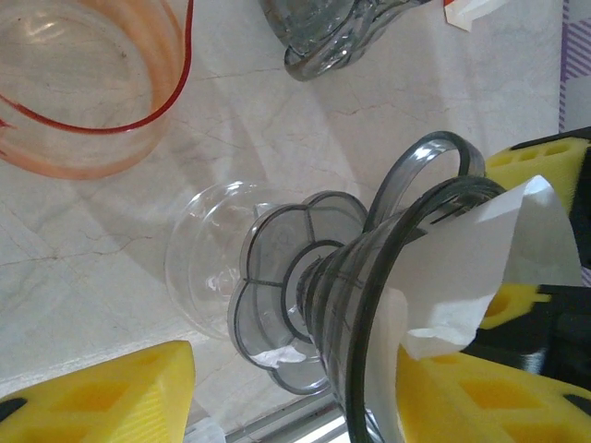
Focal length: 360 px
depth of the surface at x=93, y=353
20.9 centimetres
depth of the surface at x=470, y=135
42.1 centimetres
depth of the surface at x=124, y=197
21.3 centimetres
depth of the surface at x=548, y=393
6.3 centimetres
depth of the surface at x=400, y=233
9.5 centimetres
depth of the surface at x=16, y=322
18.7 centimetres
